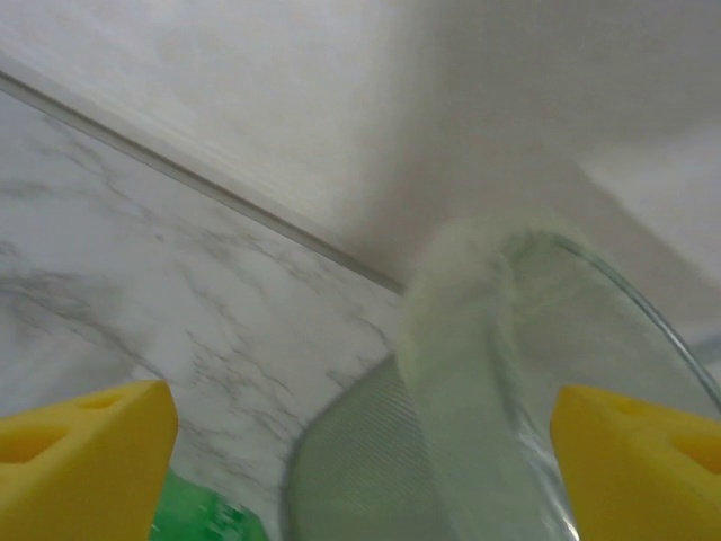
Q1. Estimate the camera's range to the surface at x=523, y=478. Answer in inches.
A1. Maybe 7.0 inches.

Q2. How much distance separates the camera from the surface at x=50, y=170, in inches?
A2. Estimated at 17.3 inches.

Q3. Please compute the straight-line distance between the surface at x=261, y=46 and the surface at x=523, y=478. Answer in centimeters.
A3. Just about 43.9 centimeters.

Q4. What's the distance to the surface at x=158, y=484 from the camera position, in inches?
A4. Maybe 3.5 inches.

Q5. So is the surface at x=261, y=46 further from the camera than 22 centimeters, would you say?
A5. Yes

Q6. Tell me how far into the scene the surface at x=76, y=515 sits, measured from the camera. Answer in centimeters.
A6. 6.5 centimeters, roughly.

